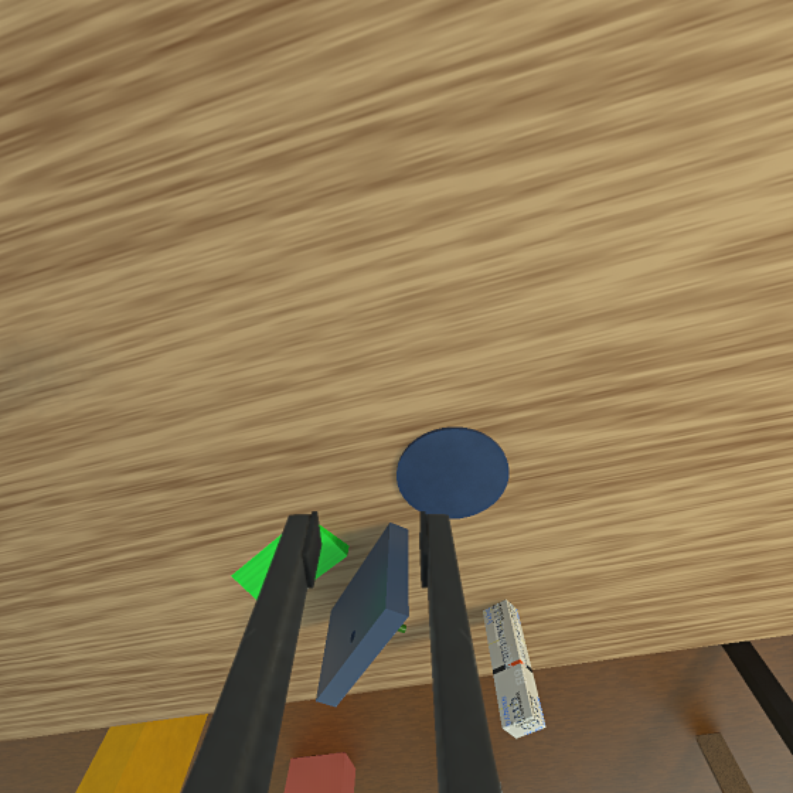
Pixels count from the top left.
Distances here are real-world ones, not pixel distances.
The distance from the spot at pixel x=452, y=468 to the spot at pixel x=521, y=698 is 8.6 inches.
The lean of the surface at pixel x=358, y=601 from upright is 0 deg.
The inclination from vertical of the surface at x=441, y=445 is 90 deg.
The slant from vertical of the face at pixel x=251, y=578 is 77 deg.
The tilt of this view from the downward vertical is 28 deg.
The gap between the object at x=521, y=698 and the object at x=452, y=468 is 5.2 inches.
